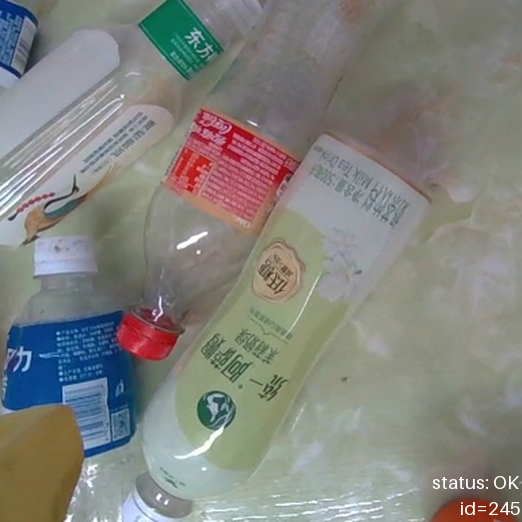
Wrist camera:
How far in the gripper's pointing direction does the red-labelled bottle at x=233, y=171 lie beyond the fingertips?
about 0.167 metres
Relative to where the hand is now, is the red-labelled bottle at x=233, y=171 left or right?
left
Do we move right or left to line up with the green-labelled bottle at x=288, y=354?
left
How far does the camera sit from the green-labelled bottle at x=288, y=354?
about 0.240 metres
